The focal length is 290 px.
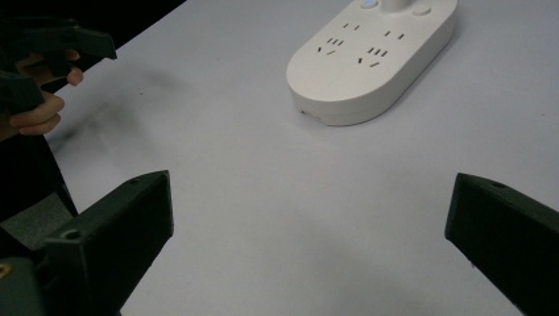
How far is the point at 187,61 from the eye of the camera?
0.391 m

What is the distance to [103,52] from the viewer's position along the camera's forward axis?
0.299 m

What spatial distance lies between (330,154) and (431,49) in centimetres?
12.2

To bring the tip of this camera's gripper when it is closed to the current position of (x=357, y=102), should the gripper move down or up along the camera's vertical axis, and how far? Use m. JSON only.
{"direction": "up", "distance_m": 0.051}

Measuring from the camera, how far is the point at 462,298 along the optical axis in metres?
0.148

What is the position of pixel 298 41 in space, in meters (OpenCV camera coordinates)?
(0.024, -0.137, 0.332)

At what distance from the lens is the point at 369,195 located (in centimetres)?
19.7

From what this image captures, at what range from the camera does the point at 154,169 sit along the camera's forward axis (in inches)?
11.26

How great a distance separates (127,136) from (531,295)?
0.363m

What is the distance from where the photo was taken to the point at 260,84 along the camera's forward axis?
0.307 meters

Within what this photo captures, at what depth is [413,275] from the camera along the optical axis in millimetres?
161

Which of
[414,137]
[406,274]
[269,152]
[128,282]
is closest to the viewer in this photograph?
[128,282]

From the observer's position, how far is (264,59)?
332mm

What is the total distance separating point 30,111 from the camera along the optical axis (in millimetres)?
302

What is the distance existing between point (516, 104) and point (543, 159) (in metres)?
0.047

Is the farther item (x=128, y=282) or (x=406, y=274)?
(x=406, y=274)

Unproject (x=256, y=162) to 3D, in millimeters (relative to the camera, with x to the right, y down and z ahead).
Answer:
(-19, 3, 247)

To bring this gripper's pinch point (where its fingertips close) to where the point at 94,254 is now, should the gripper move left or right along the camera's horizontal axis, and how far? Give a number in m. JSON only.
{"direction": "left", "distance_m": 0.048}

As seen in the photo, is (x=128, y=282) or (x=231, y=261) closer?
(x=128, y=282)

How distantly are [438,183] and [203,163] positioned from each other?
19.3 cm

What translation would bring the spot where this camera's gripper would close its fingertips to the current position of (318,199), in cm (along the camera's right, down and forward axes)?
(2.0, 2.1, 9.6)

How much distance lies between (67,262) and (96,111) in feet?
1.334

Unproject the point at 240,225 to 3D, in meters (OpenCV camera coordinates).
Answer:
(-0.029, 0.051, 0.217)

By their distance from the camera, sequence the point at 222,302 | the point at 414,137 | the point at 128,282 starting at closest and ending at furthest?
the point at 128,282, the point at 222,302, the point at 414,137

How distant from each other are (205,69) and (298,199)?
236mm

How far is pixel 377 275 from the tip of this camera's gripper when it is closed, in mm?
96
